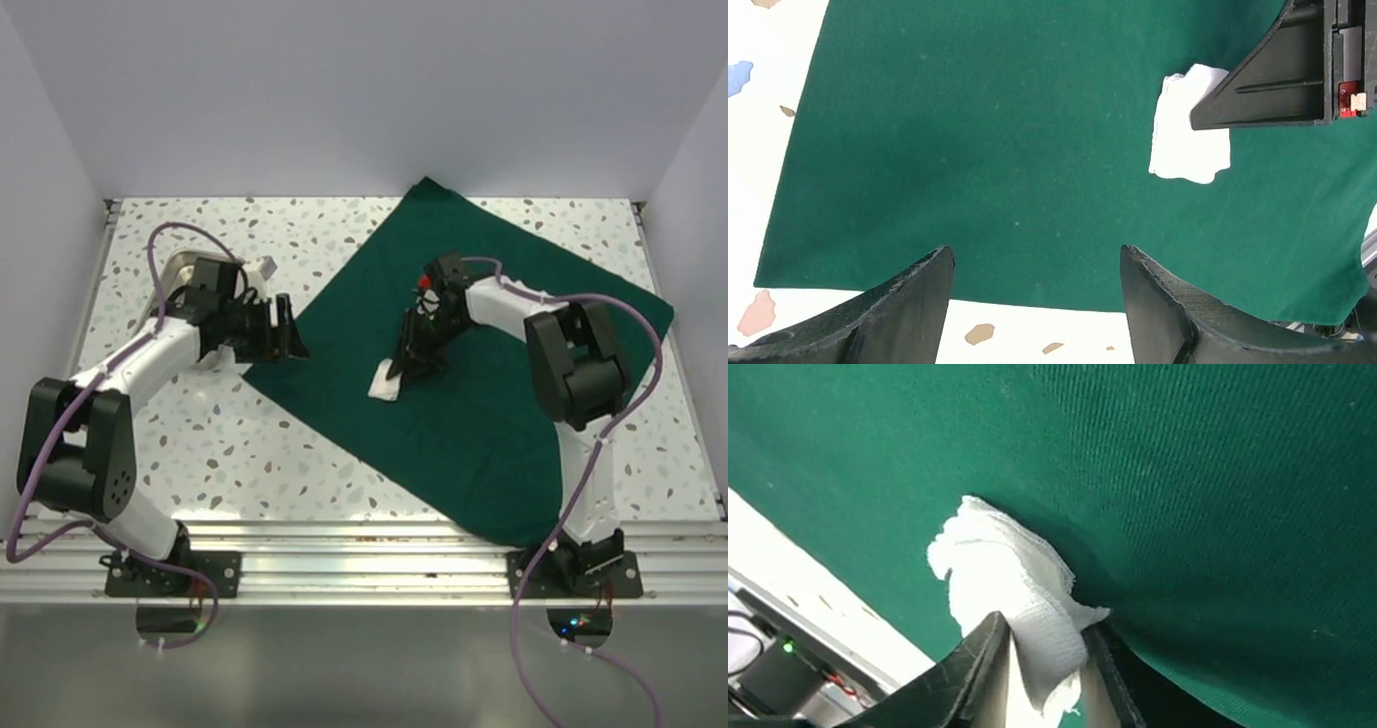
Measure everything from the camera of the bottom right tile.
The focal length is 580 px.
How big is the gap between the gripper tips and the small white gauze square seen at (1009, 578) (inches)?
The small white gauze square seen at (1009, 578) is 0.9 in away.
